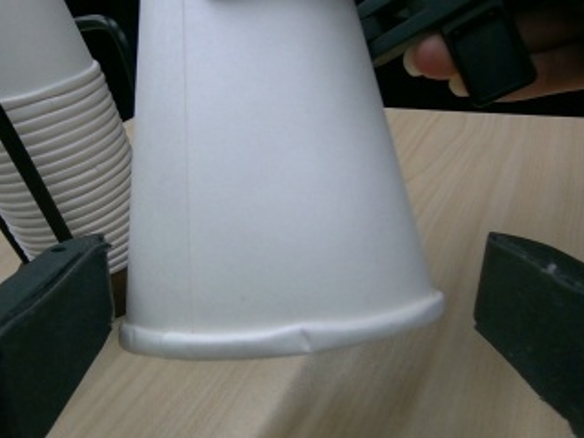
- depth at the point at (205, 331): 3.0 inches
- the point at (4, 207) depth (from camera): 7.0 inches
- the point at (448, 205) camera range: 9.7 inches
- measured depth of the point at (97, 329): 3.2 inches
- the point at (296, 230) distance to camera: 3.1 inches
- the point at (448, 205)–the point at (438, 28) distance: 5.4 inches
